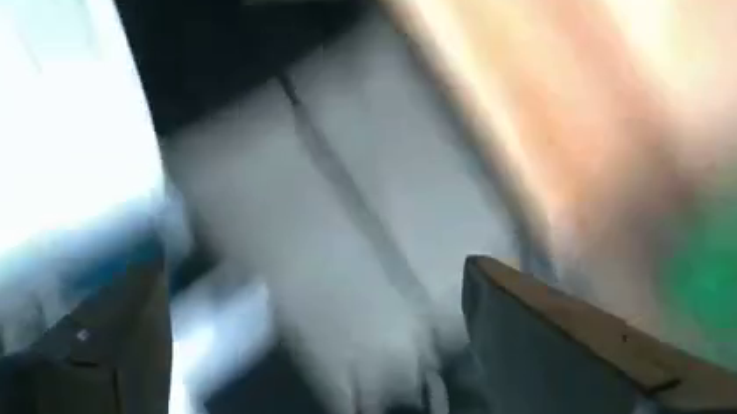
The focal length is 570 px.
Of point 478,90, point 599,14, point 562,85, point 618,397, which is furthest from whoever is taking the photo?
point 478,90

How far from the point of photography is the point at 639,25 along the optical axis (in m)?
0.248

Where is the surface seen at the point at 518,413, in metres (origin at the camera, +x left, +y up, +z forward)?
(-0.022, -0.031, 0.090)

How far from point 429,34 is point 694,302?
195mm

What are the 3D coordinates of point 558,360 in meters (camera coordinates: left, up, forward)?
(-0.024, -0.020, 0.078)

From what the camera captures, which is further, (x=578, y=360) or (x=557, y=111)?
(x=557, y=111)

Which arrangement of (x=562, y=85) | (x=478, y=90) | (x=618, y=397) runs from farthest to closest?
(x=478, y=90) → (x=562, y=85) → (x=618, y=397)

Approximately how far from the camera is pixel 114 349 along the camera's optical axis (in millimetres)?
65

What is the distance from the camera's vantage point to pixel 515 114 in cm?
31.7

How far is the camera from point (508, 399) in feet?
0.305

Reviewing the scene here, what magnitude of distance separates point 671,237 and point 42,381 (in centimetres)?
30.4

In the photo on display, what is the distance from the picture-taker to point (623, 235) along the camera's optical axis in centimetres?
31.3

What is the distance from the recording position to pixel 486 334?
3.89 inches

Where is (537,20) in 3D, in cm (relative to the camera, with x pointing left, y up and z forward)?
(-8.0, 8.9, 27.7)

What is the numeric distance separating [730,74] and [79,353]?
0.255 metres

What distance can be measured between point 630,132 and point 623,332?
22.4 centimetres

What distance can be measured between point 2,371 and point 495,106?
1.006 ft

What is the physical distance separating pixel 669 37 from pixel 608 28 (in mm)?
25

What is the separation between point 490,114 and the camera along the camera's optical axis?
0.328 meters

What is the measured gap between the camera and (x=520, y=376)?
3.48 inches

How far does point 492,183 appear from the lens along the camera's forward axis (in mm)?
356

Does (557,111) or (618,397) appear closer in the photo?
(618,397)
